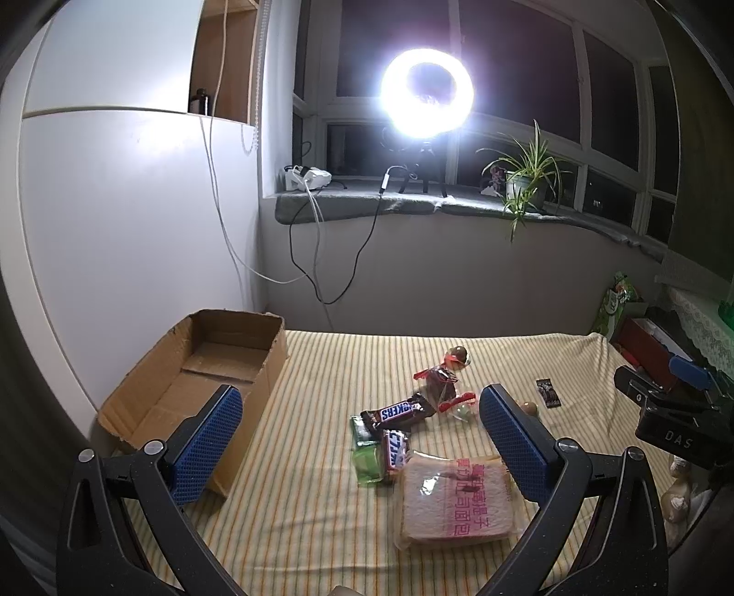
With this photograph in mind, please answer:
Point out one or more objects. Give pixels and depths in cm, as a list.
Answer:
- empty cardboard box (202,367): 36.7 cm
- bagged bread slice (454,498): 18.9 cm

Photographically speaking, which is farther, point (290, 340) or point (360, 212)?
point (360, 212)

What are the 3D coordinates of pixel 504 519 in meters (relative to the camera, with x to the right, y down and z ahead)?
(0.120, 0.181, 0.162)

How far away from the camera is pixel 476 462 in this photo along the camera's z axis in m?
0.216

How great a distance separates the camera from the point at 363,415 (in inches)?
12.30

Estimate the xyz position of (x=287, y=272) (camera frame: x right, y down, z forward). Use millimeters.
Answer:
(-209, -90, 777)

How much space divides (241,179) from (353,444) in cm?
59.8

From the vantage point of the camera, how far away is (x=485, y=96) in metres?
1.090

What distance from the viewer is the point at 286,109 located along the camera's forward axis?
2.472ft

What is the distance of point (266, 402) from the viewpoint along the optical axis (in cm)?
32.6

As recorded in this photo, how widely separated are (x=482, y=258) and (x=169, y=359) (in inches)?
30.25

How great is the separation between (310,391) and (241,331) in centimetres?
15.6

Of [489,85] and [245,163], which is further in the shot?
[489,85]

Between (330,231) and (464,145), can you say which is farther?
(464,145)

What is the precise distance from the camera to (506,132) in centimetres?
115.9

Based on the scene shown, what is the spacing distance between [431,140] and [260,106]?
20.34 inches

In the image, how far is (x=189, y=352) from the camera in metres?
0.384

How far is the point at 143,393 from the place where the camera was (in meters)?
0.274
